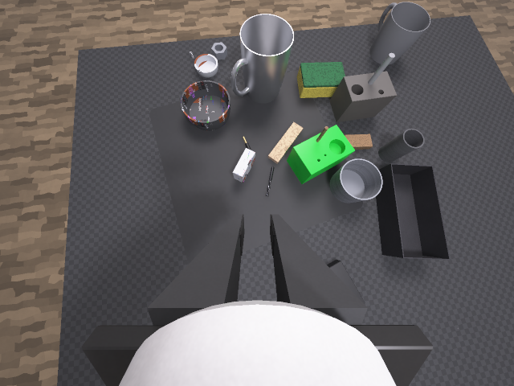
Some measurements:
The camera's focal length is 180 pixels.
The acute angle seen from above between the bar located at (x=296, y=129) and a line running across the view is 55 degrees.
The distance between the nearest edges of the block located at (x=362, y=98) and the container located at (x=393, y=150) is 7.5 centimetres.
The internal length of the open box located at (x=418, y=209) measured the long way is 16.9 centimetres.
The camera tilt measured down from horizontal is 77 degrees.
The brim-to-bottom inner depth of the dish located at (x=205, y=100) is 3.4 centimetres.
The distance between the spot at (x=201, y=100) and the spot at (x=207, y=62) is 11.2 centimetres.
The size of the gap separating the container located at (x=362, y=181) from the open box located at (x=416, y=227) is 2.3 centimetres.
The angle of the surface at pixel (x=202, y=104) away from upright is 90 degrees.
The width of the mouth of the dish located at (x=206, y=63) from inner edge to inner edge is 4.7 centimetres.
